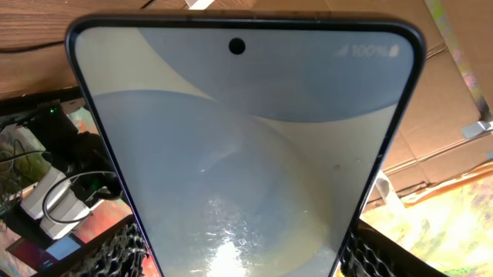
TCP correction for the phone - right 1 mm / up 54 mm
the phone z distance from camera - 59 mm
